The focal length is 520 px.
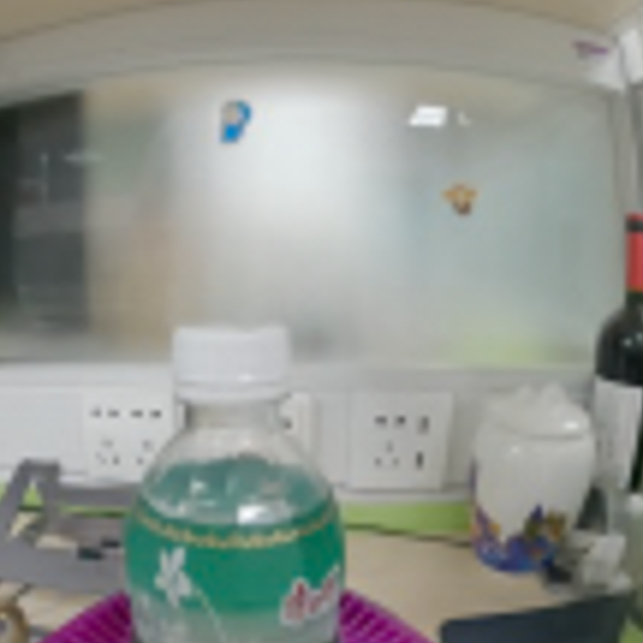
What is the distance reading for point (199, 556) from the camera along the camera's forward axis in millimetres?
96

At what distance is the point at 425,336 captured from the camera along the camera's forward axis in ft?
1.471

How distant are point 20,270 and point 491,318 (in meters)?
0.431

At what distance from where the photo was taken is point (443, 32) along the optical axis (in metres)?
0.393

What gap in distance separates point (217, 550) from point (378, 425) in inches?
12.87

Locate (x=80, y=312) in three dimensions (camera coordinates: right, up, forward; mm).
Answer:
(-216, 12, 436)

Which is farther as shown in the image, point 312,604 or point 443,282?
point 443,282

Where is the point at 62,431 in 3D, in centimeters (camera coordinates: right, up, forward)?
(-22.6, -9.5, 41.1)

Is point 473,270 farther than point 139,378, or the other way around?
point 473,270

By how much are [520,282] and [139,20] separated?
403 mm

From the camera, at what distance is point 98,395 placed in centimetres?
40.4

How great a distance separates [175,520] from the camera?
99mm

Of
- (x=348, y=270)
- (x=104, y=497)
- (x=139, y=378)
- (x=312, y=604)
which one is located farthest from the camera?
(x=348, y=270)

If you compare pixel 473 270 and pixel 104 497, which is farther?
pixel 473 270

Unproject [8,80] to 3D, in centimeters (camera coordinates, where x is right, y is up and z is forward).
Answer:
(-27.5, 23.7, 38.3)

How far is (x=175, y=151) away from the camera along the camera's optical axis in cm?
42.1

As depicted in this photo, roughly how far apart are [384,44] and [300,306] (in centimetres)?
24.0

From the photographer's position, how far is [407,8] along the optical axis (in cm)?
38.8

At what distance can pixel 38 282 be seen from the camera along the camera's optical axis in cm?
42.9

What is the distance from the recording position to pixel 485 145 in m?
0.427

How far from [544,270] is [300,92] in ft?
0.862

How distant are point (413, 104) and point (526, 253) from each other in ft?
0.528

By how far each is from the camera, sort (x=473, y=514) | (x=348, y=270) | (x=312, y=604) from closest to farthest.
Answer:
1. (x=312, y=604)
2. (x=473, y=514)
3. (x=348, y=270)
